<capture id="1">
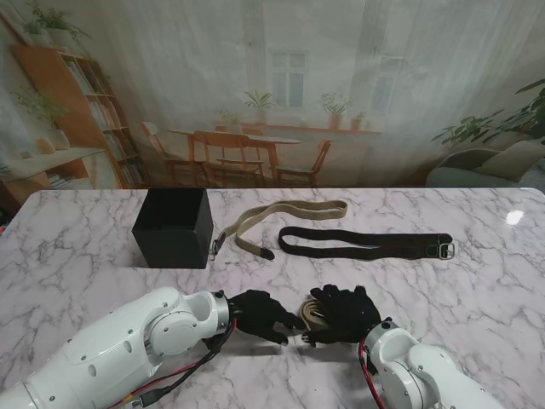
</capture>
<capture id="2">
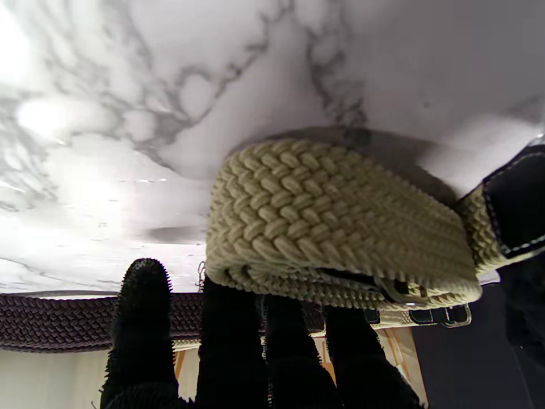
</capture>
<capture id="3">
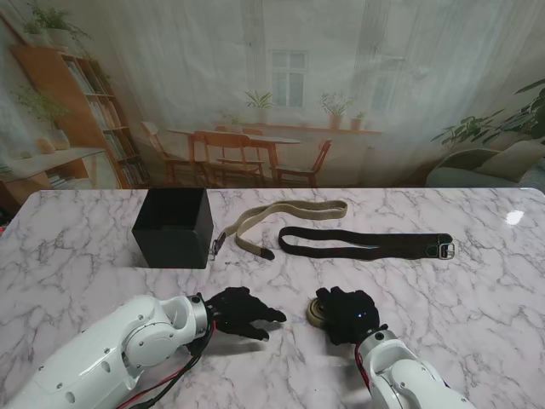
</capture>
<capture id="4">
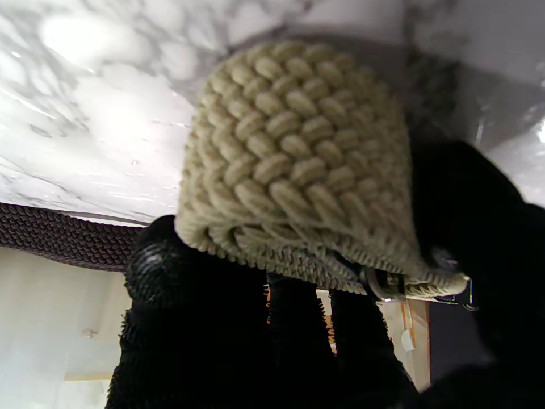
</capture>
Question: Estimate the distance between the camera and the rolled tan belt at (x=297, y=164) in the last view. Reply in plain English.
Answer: Maybe 54 millimetres.

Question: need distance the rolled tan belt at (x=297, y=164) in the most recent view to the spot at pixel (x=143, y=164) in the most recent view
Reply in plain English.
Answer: Somewhere around 88 millimetres.

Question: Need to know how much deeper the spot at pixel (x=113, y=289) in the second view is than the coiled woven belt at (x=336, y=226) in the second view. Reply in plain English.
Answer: Something like 162 millimetres.

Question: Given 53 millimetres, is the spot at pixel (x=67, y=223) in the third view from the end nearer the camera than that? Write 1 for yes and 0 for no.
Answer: 0

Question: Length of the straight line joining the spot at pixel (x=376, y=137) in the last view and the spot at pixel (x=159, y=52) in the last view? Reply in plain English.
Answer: Estimated: 46 millimetres.

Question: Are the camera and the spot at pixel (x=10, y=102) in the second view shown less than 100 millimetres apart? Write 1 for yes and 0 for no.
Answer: 1

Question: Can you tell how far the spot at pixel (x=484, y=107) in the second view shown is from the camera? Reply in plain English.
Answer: It's about 78 millimetres away.

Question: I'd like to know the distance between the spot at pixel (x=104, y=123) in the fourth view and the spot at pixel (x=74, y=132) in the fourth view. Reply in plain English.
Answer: About 15 millimetres apart.

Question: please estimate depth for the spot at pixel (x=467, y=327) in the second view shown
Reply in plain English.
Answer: The depth is 364 millimetres.

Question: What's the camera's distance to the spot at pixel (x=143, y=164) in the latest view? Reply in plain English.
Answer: Approximately 124 millimetres.

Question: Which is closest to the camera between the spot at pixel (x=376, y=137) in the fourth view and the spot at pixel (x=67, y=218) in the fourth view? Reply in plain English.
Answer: The spot at pixel (x=376, y=137) in the fourth view is closest.

